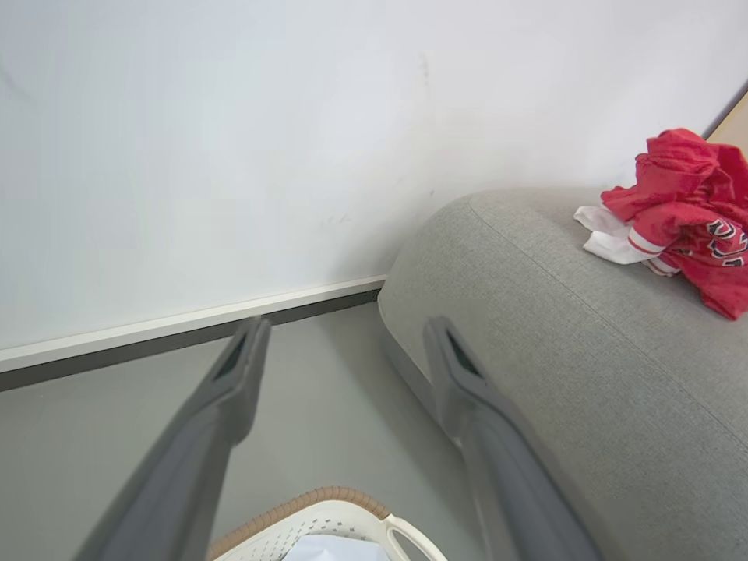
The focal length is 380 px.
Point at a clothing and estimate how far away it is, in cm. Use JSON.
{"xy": [686, 211], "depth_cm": 36.7}
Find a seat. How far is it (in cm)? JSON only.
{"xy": [615, 374], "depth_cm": 36.7}
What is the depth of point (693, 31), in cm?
73.6
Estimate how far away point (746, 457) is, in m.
0.31
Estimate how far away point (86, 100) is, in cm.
31.7
